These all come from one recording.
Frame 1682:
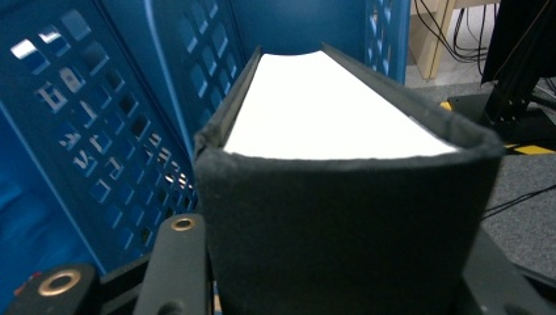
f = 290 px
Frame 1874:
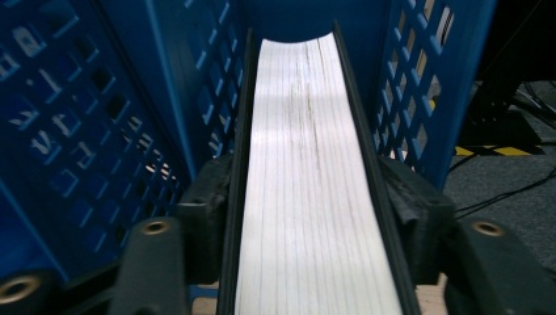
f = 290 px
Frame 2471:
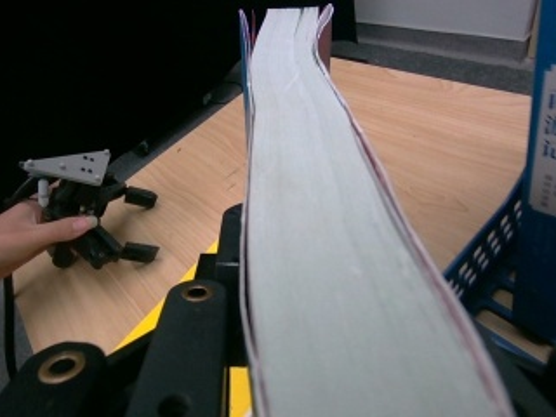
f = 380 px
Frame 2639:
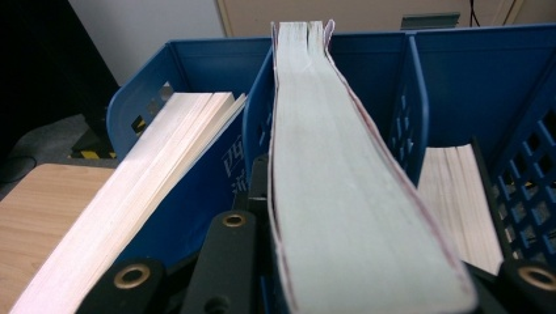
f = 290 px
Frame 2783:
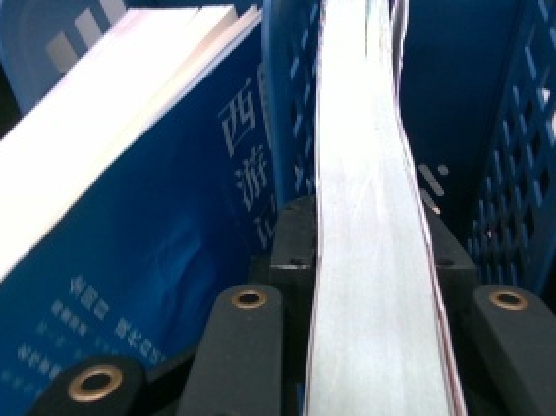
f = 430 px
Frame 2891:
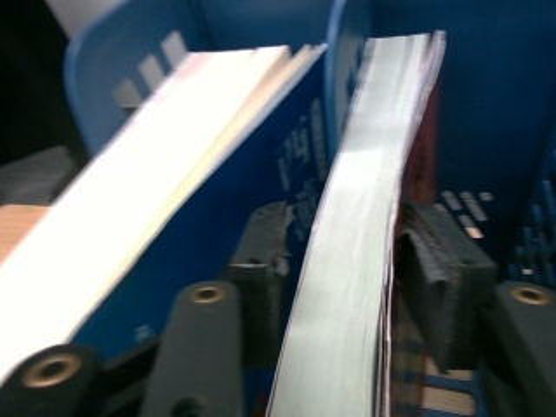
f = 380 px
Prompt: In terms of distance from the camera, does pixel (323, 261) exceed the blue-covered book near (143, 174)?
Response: Nope

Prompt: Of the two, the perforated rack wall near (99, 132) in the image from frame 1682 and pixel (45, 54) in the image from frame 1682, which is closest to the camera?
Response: Pixel (45, 54) in the image from frame 1682

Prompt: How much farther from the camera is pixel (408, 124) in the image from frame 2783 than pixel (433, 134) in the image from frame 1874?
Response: 123 millimetres

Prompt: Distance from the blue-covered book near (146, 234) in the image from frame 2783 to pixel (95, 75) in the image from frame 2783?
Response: 61 millimetres

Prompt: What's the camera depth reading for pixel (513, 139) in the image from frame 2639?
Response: 197 millimetres

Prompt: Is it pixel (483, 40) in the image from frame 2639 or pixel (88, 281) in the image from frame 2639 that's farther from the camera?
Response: Pixel (483, 40) in the image from frame 2639

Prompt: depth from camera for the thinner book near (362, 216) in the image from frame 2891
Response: 85 millimetres

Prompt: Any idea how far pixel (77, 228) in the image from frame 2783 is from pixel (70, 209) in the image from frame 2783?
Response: 6 millimetres

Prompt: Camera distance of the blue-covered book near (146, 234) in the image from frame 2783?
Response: 137 millimetres

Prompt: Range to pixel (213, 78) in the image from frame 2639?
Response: 223 millimetres

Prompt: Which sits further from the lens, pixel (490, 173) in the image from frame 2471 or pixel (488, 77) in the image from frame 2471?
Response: Pixel (488, 77) in the image from frame 2471

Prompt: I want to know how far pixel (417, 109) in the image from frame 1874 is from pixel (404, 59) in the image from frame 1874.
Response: 30 millimetres

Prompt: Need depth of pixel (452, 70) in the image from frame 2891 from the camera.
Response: 163 millimetres

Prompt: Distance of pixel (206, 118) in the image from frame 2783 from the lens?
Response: 150 millimetres

